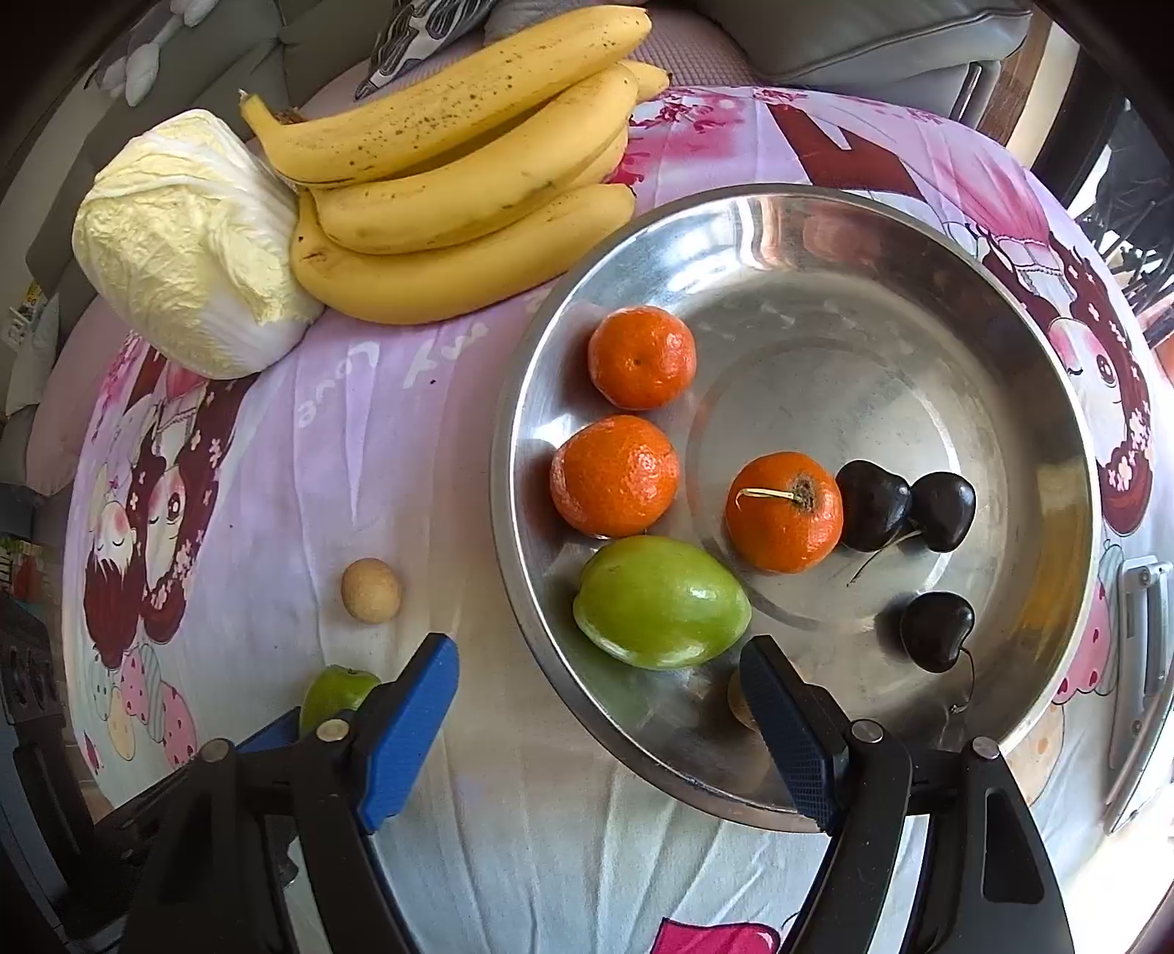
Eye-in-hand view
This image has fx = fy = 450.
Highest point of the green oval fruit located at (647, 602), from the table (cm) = 3.1
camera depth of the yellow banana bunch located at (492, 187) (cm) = 14.2
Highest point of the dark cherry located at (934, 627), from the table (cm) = 2.0
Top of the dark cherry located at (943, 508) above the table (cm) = 2.1
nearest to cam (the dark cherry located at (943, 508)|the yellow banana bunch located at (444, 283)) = dark cherry
